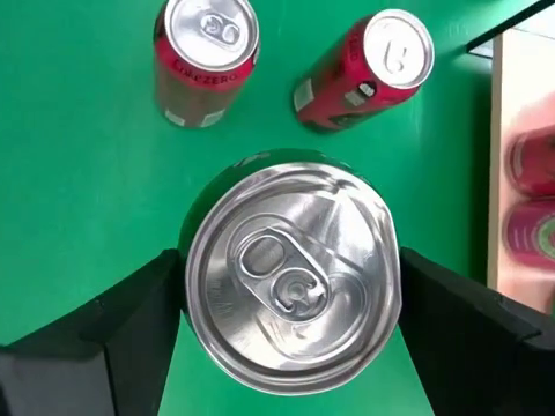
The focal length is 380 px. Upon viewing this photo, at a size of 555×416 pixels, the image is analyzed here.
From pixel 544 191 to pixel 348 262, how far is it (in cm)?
34.2

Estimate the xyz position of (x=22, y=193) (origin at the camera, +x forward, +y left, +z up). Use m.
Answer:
(0.286, 0.202, 0.011)

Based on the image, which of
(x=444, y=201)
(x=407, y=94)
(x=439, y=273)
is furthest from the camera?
(x=444, y=201)

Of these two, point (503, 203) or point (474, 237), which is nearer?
point (503, 203)

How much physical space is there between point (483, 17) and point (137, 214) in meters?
0.433

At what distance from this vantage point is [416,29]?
0.842 feet

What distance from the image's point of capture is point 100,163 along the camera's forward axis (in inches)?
11.98

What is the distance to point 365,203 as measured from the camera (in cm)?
9.1

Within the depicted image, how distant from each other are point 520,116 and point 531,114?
0.013m

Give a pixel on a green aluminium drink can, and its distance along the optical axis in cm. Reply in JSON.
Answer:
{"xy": [289, 272], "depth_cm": 9.0}

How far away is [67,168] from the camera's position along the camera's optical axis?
11.68 inches

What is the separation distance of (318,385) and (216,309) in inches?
1.23

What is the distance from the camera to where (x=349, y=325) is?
0.300ft

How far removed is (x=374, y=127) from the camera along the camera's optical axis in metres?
0.384

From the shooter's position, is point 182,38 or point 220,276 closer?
point 220,276

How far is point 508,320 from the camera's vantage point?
0.067 metres

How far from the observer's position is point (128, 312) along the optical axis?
6.7cm

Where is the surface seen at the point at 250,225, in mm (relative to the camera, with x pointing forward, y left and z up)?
(89, 7, -4)
